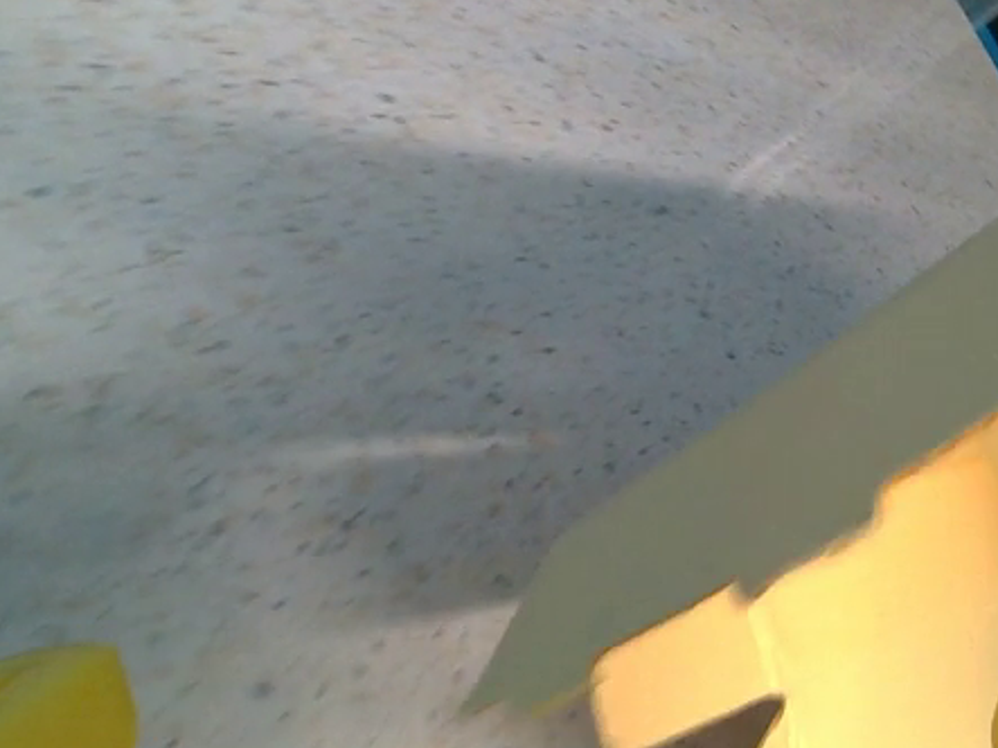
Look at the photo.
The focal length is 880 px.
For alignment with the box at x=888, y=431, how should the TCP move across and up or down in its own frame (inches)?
right by 1.3 inches, then up by 1.1 inches
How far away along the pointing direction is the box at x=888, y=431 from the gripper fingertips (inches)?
0.3 inches
